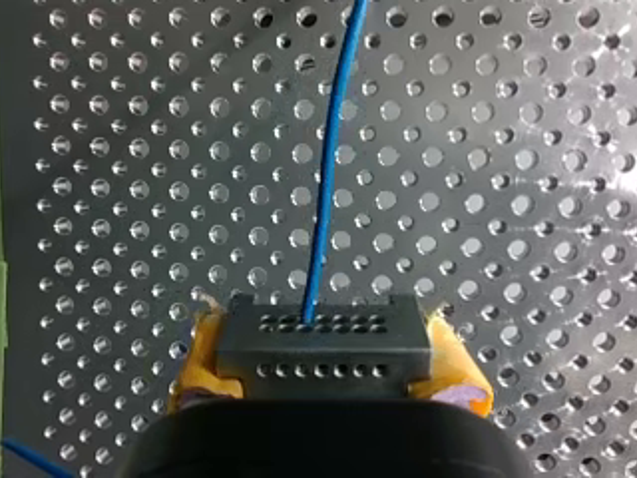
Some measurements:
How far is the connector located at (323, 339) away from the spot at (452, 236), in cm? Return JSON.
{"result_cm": 16.4}
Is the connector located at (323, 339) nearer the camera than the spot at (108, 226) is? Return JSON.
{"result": true}
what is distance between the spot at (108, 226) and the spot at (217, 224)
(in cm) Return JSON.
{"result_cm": 5.8}
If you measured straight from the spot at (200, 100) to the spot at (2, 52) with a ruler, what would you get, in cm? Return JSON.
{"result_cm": 10.2}
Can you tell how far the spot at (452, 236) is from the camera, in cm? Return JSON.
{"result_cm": 27.6}
